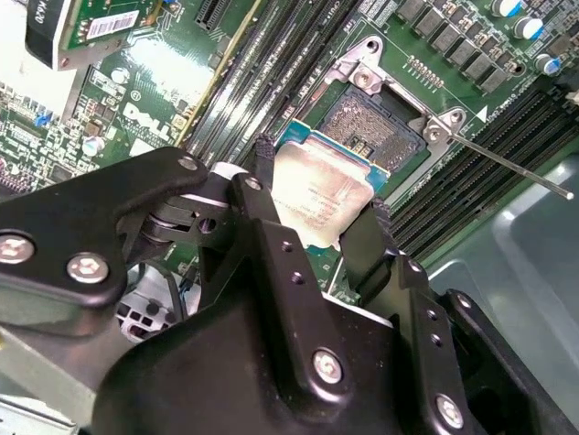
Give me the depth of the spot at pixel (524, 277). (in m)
around 0.179 meters
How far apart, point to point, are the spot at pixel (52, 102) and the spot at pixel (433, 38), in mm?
around 187 millimeters
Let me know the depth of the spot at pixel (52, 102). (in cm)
around 18.2 centimeters
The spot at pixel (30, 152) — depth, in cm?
around 20.8 centimeters
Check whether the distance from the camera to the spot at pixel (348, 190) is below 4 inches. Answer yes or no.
no
